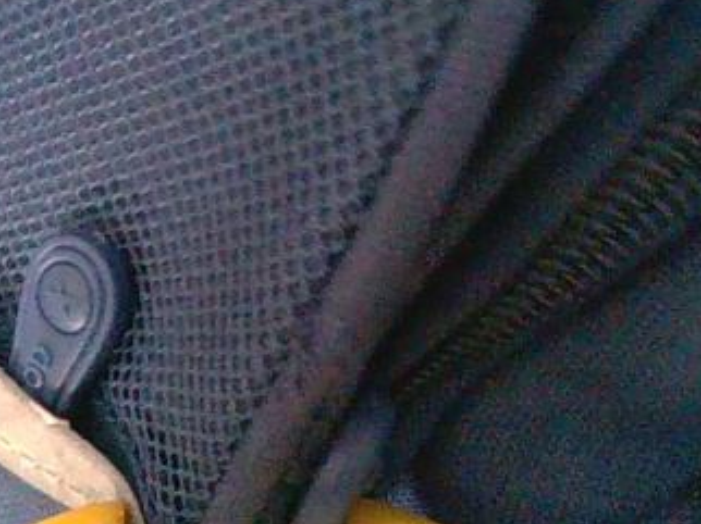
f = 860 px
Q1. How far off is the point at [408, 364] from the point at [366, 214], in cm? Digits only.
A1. 1.7

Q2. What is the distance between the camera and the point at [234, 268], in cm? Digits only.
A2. 7.9

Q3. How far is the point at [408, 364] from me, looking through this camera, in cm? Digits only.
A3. 8.2

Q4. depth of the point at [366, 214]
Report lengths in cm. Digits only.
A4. 7.3

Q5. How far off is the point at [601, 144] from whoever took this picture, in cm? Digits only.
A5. 7.4

